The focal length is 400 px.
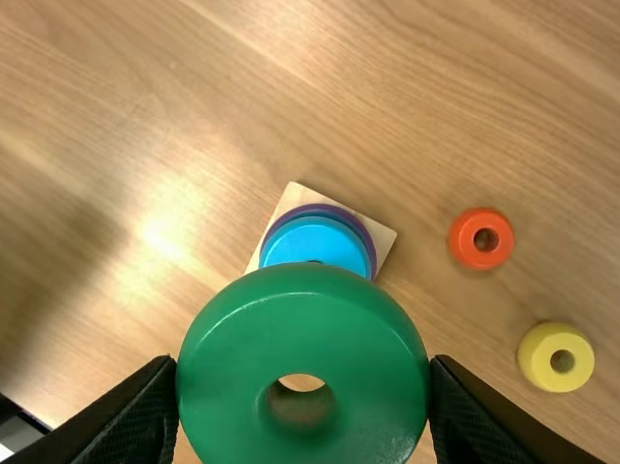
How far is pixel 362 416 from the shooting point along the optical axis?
85 millimetres

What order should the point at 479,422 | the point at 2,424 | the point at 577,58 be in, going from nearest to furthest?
1. the point at 479,422
2. the point at 577,58
3. the point at 2,424

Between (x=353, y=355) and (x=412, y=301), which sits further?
(x=412, y=301)

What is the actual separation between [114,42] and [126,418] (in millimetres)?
305

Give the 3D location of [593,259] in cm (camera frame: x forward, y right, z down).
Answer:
(28.9, 20.6, 2.0)

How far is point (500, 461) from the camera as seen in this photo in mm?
62

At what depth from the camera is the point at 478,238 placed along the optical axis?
0.939 feet

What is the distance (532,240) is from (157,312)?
0.29m

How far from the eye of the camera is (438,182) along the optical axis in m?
0.29

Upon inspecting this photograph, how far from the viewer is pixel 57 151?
298mm

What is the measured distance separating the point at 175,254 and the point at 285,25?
0.19 m

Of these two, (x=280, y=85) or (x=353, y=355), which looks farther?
(x=280, y=85)

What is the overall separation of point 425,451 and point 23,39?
442 millimetres

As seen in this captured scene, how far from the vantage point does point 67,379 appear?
311 mm

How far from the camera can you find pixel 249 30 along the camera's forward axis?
11.29 inches

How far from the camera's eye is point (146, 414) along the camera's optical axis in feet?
0.25

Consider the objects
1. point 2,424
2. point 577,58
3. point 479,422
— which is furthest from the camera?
point 2,424

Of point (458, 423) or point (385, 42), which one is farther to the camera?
point (385, 42)

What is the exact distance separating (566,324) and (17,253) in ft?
1.38

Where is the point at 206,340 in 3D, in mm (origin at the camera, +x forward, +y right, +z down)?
(82, -22, 23)

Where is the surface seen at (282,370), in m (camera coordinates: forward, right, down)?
(0.083, -0.006, 0.029)

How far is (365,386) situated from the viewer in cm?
8.3

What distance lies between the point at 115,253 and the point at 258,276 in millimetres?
254
